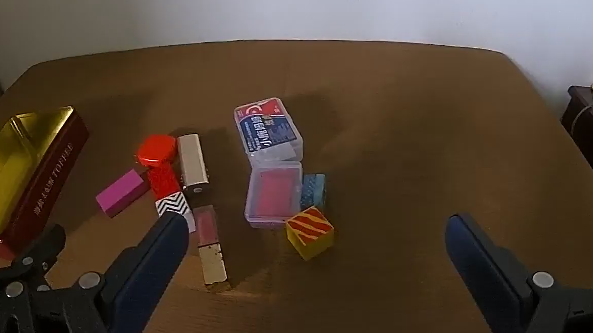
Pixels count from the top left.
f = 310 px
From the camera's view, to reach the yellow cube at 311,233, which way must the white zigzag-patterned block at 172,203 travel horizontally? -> right
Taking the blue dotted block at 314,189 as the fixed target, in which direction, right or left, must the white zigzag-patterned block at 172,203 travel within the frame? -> right
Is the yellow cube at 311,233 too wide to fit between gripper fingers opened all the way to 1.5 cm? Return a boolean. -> true
